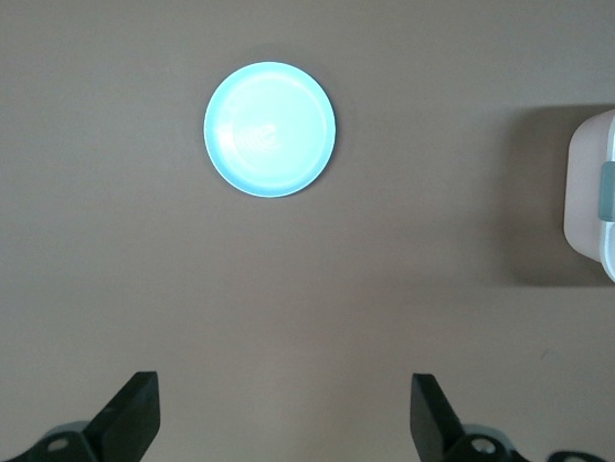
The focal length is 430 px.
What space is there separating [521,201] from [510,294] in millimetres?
138

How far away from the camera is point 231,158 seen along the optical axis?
61.7cm

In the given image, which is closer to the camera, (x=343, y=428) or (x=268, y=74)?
(x=268, y=74)

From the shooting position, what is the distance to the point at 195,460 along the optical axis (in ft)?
2.279

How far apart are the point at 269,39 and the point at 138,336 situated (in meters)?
0.488

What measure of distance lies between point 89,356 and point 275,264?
0.336m

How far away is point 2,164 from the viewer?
643 millimetres

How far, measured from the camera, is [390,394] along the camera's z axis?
66.0 centimetres

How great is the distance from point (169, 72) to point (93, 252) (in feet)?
0.963

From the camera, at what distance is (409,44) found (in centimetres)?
58.9

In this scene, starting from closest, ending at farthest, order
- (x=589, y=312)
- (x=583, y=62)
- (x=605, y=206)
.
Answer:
(x=605, y=206) < (x=583, y=62) < (x=589, y=312)

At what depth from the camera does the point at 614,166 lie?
0.449m

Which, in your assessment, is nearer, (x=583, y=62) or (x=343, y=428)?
(x=583, y=62)

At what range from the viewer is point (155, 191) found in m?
0.637

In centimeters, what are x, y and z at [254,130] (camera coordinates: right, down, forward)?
(-7.5, -14.2, 61.0)

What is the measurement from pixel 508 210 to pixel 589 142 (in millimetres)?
134

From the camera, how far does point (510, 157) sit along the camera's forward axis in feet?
1.977

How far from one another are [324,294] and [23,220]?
0.473m

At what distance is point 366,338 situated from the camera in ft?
2.134

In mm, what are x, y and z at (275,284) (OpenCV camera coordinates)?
(-48, 81, 646)

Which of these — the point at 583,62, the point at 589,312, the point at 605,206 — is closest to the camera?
the point at 605,206

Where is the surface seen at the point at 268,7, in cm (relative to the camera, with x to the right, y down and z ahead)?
(-5.3, -30.9, 59.2)

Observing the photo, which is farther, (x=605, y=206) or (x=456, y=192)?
(x=456, y=192)
